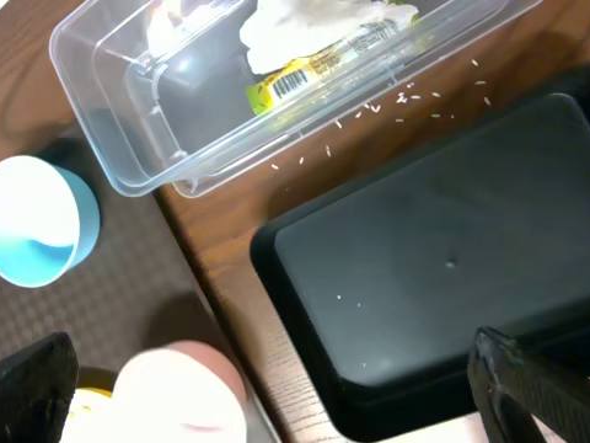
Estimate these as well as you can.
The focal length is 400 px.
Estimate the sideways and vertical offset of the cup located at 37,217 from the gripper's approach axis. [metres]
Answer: left 0.233 m, down 0.094 m
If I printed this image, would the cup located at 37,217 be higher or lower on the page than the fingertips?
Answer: higher
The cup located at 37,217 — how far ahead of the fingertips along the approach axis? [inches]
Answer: around 11.6 in
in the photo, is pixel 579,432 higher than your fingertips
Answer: no
